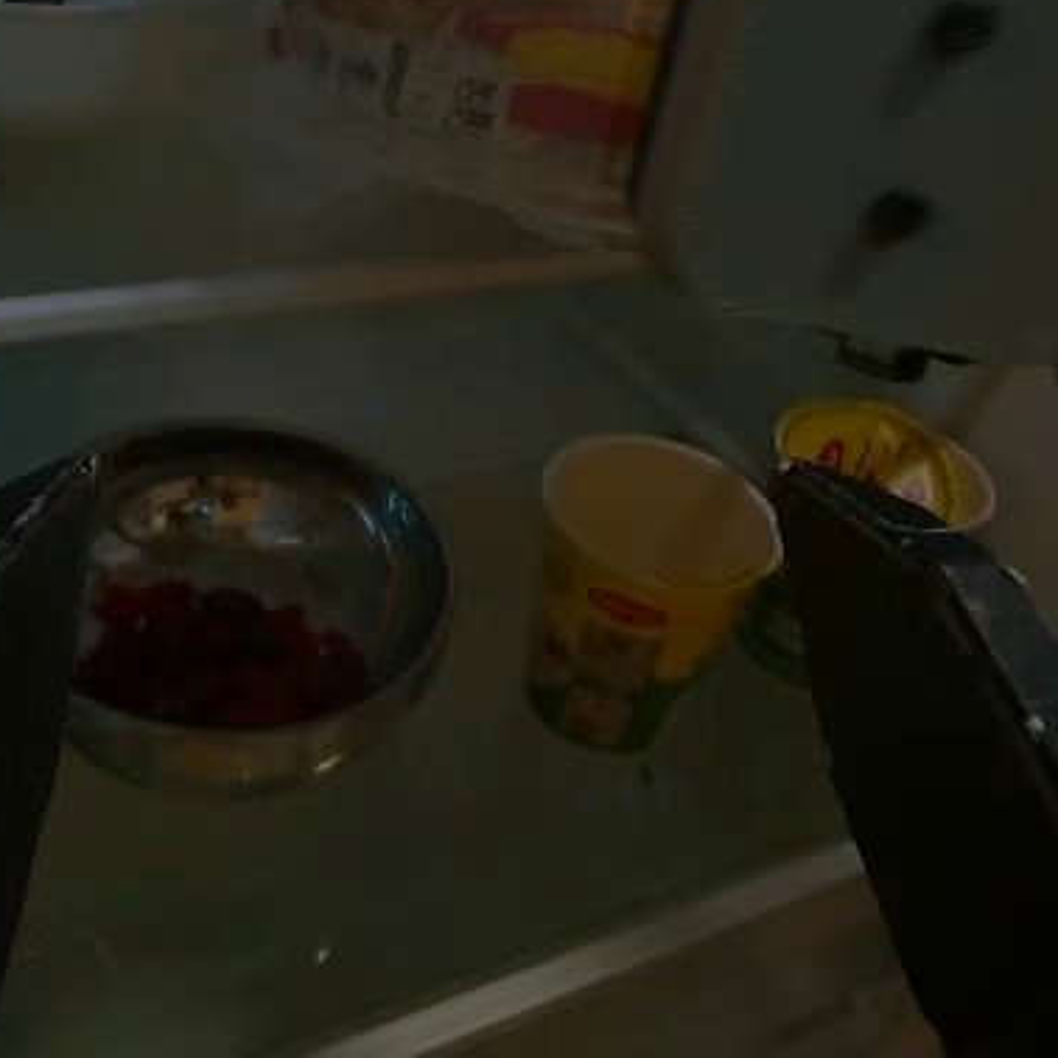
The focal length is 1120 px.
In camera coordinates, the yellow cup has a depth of 37.4 centimeters.
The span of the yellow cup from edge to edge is 7.0 centimeters.
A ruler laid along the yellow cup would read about 11.8 centimeters.
